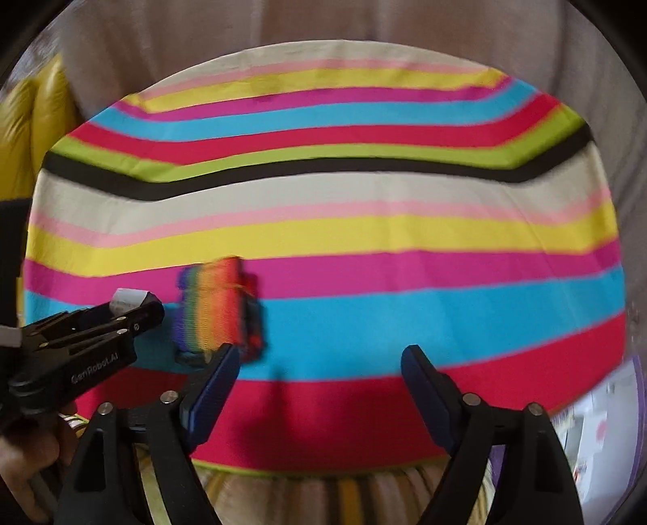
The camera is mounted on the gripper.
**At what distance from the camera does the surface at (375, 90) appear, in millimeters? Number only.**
364

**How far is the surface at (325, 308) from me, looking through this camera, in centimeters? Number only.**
18

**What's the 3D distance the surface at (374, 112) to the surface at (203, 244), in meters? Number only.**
0.36

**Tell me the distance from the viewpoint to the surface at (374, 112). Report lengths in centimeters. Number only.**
36

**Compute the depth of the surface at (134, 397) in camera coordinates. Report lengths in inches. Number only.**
6

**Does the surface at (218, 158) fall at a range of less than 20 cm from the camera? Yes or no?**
no

